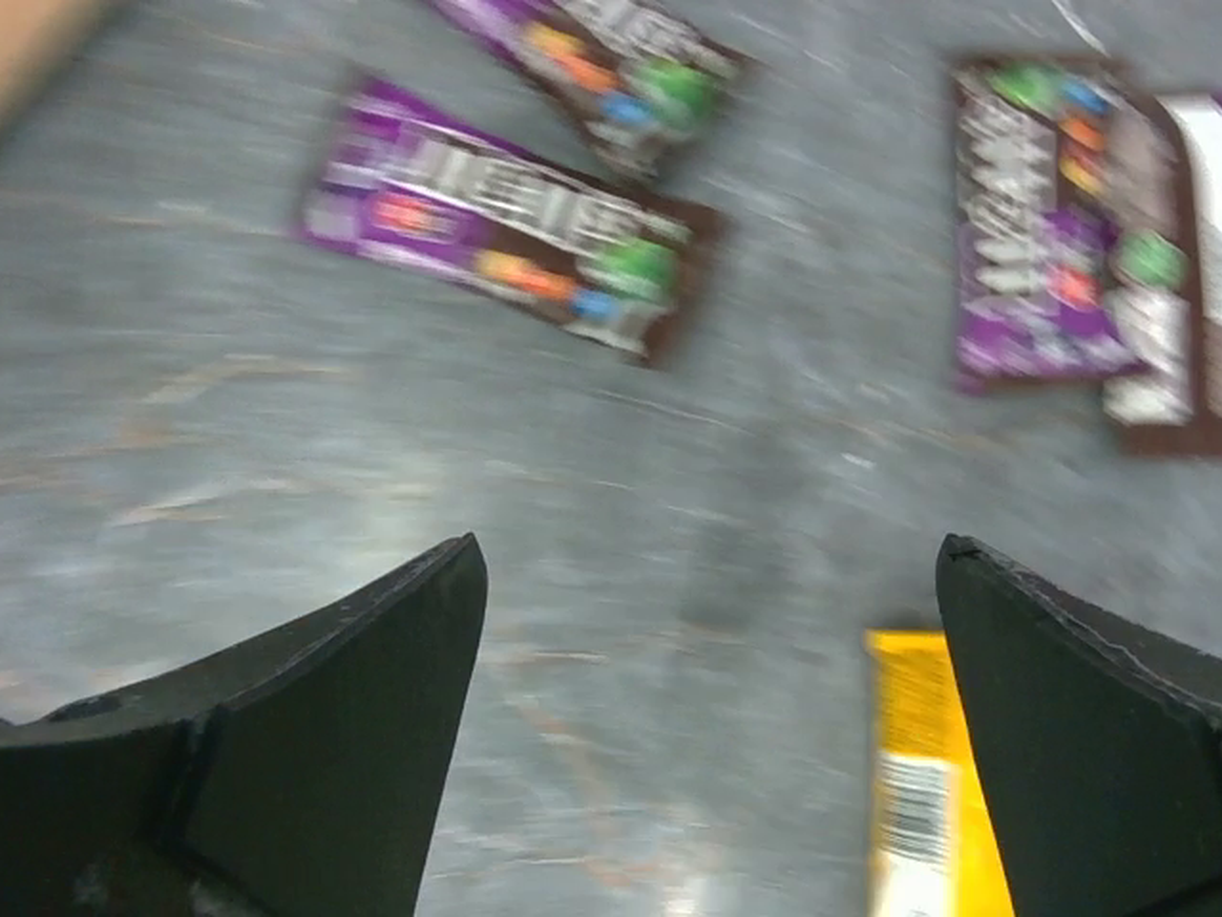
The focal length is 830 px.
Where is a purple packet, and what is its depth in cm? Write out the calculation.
Position in the image: (438, 201)
Opposite edges: (329, 154), (698, 300)
Size in pixels = sqrt((698 - 329)**2 + (300 - 154)**2) = 397 px
Actual size ~ 12.9 cm
Distance from the camera = focal length * actual size / size in pixels = 830 * 12.9 / 397 = 27.0 cm
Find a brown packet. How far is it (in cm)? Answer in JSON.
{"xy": [1184, 411], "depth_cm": 27.5}
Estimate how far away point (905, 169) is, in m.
0.294
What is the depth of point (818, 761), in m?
0.273
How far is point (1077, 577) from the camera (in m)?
0.285
